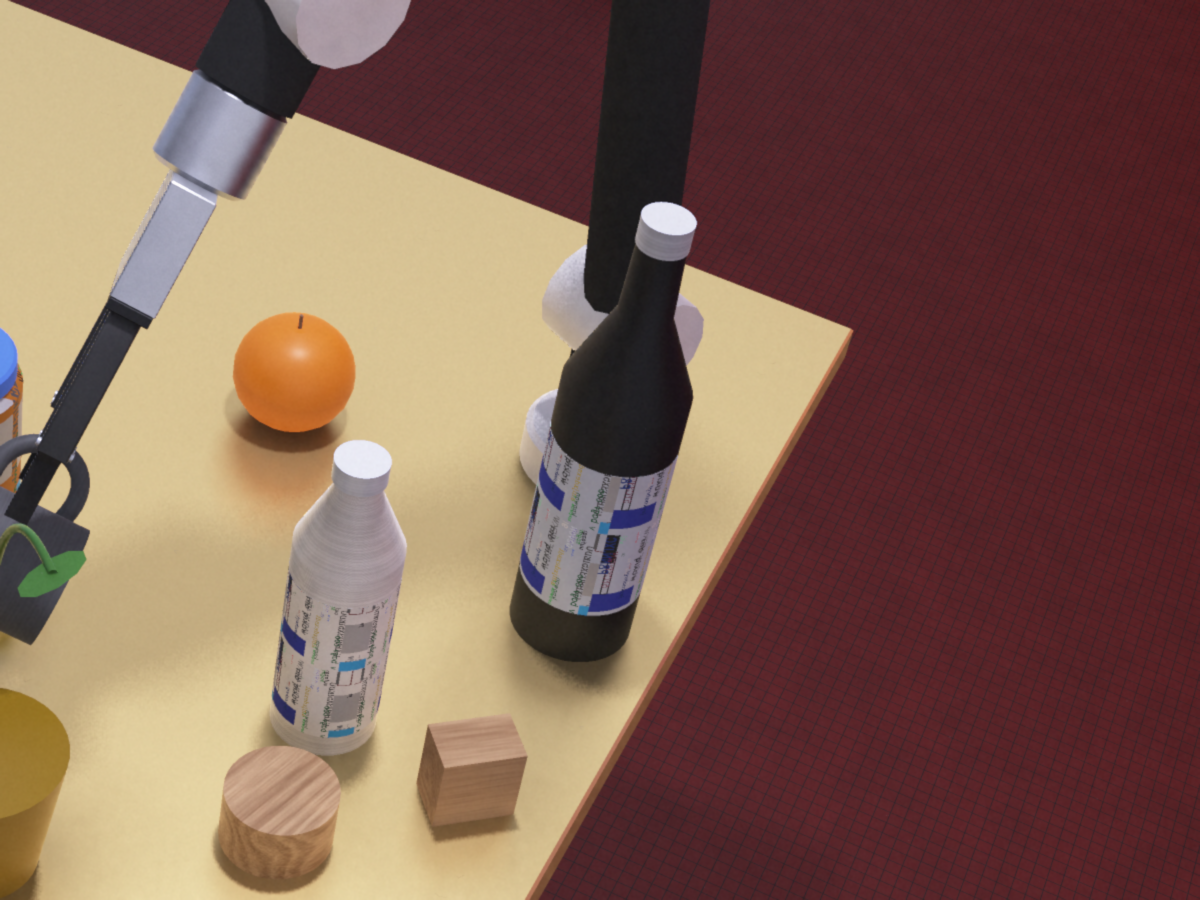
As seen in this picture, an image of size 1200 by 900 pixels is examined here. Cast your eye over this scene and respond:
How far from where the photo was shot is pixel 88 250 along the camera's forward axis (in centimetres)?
157.4

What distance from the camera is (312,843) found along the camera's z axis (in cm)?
118.0

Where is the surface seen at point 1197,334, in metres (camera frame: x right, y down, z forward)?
(0.863, -0.167, 3.232)

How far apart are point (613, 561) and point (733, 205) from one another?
2.02 m

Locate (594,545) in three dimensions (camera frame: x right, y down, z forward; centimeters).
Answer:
(-0.3, 5.5, 129.2)

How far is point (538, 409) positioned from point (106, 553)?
0.30 metres

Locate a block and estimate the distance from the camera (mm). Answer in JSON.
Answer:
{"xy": [471, 769], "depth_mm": 1213}

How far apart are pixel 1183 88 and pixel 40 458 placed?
3048 millimetres

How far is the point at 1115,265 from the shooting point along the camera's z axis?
333.3 cm

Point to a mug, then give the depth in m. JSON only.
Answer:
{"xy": [21, 553], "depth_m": 1.127}

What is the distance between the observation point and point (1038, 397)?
9.974ft

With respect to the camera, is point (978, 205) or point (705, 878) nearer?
point (705, 878)

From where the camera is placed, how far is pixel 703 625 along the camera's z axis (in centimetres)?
257.5

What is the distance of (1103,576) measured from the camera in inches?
109.29

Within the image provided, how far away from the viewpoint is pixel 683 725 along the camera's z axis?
2.45 m

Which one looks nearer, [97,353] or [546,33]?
[97,353]

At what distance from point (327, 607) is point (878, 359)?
193.5 centimetres

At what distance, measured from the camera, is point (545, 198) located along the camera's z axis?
3.19 metres

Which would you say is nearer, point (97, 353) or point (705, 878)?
point (97, 353)
